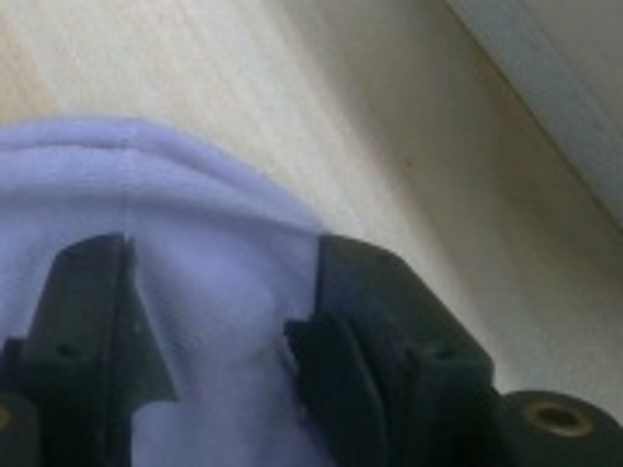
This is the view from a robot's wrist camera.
> What's the distance from my viewpoint to point x=586, y=309? Roughly is fine.
Approx. 5 inches.
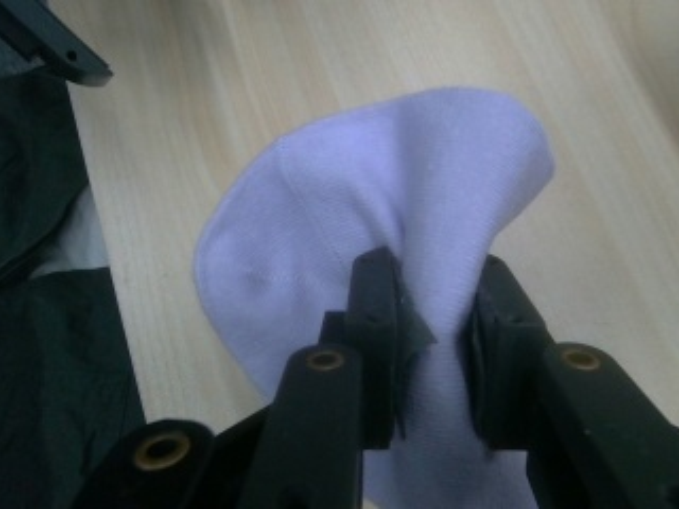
> What's the distance from my viewpoint to the small sock near x=378, y=223? Roughly is fine.
Approx. 4 inches.
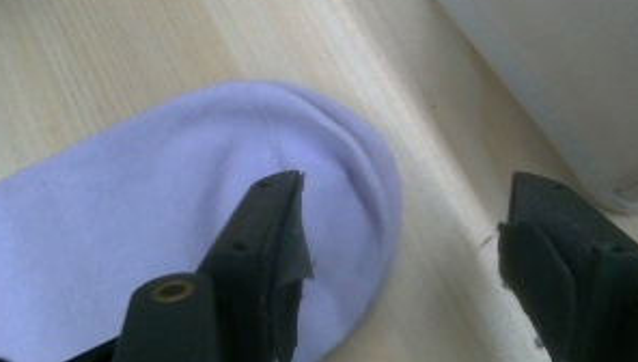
> What's the distance from my viewpoint to point x=348, y=326? Roughly is fine.
Approx. 5 inches.
